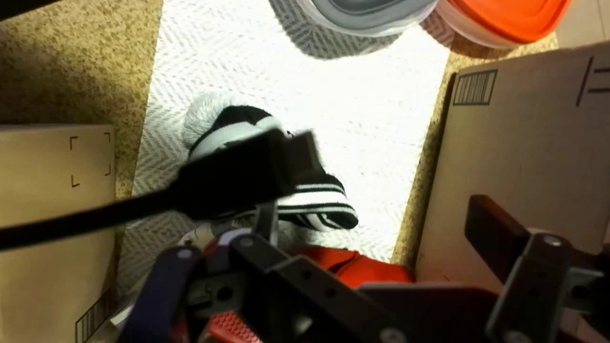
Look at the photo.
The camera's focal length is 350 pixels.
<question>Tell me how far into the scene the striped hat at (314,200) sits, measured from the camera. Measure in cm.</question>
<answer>It's roughly 42.2 cm from the lens.</answer>
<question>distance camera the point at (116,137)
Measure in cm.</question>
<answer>Maybe 44.0 cm.</answer>
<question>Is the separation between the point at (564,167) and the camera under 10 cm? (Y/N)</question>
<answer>N</answer>
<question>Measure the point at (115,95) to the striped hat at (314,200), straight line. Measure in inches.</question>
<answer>The distance is about 10.9 in.</answer>
